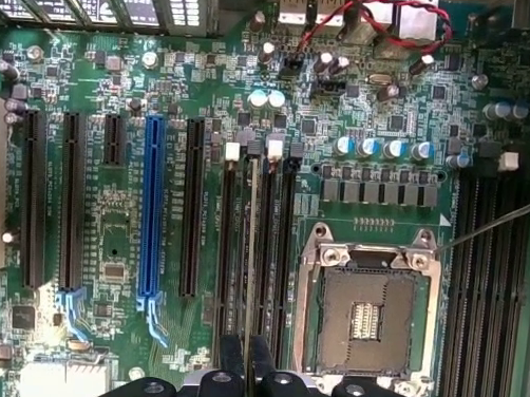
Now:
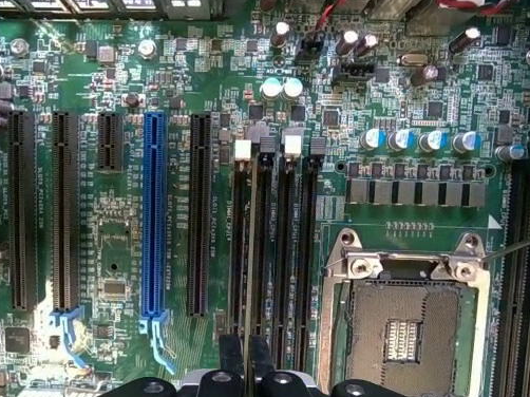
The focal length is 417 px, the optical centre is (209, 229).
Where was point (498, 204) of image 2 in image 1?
[448, 205]
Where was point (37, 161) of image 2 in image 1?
[47, 155]
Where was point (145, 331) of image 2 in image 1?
[141, 308]
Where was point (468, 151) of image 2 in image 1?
[423, 159]
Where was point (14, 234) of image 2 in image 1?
[26, 220]
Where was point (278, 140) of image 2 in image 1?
[262, 144]
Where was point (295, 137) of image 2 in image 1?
[277, 142]
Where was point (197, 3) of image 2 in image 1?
[196, 23]
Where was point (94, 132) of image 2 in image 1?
[100, 131]
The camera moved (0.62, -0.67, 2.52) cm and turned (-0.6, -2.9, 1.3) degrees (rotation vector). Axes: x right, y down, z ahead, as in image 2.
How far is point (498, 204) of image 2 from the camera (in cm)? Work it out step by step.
Match in image 1: (448, 205)
Lens distortion: small
With the camera's turn undone = (448, 205) rotated by (0.6, 2.9, -1.3) degrees = (476, 194)
Shift in x = 476 - 498 = -22 px
Pixels from centre = 476 - 209 = 267 px
Depth = (focal length * move right - pixels from centre * move ahead) / shift = (417 * 0.62 - 267 * 2.52) / (-22) = (258.54 - 672.84) / (-22) = -414.3 / (-22) = 18.8 cm
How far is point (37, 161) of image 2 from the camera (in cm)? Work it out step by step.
Match in image 1: (47, 155)
Lens distortion: small
With the camera's turn undone = (47, 155) rotated by (0.6, 2.9, -1.3) degrees = (69, 155)
Shift in x = 69 - 37 = 32 px
Pixels from centre = 69 - 209 = -140 px
Depth = (focal length * move right - pixels from centre * move ahead) / shift = (417 * 0.62 - (-140) * 2.52) / 32 = (258.54 - (-352.8)) / 32 = 611.34 / 32 = 19.1 cm
